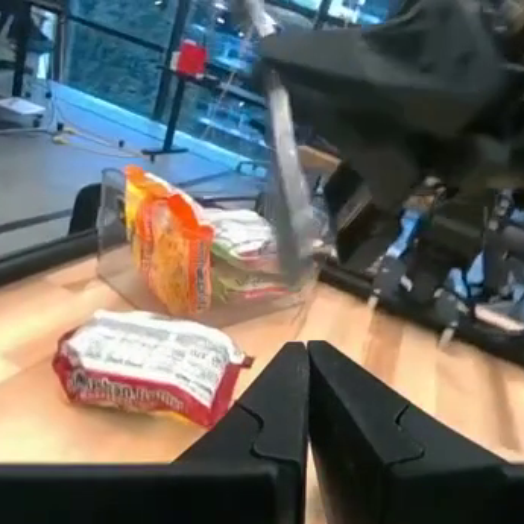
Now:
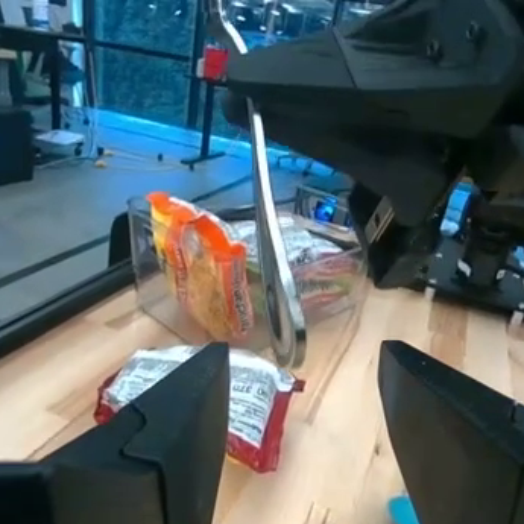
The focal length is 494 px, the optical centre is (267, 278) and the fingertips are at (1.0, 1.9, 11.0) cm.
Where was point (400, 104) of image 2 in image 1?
[398, 98]
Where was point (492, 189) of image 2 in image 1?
[456, 185]
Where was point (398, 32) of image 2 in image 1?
[398, 43]
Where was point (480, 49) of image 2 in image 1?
[466, 63]
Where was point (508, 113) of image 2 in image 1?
[477, 123]
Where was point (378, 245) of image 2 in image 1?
[348, 230]
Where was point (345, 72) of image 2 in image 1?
[357, 64]
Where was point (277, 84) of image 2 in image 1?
[300, 64]
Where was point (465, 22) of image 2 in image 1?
[452, 45]
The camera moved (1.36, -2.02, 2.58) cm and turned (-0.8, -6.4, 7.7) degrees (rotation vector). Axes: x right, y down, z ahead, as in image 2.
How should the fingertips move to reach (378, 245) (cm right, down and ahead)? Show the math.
Match in image 1: (348, 230)
Lens distortion: small
Without the rotation = (348, 230) rotated by (0.8, 6.4, -7.7) degrees = (398, 207)
Disparity in y = 207 - 245 = -38 px
Pixels from centre = 207 - 278 = -71 px
Depth = (focal length × move down - pixels from centre × move ahead) / disparity = (494 × (-2.02) - (-71) × 2.58) / (-38) = (-997.88 - (-183.18)) / (-38) = -814.7 / (-38) = 21.4 cm
Right of the camera = (x - centre x) × depth / focal length = (378 - 267) × 21.4 / 494 = 4.8 cm
Down from the camera = (y - centre y) × depth / focal length = (245 - 278) × 21.4 / 494 = -1.4 cm
Offset = (right, down, depth) - fingertips = (4.8, -1.4, 21.4) - (1.0, 1.9, 11.0) = (3.8, -3.3, 10.4) cm
Would closing now pinch that exact spot? no
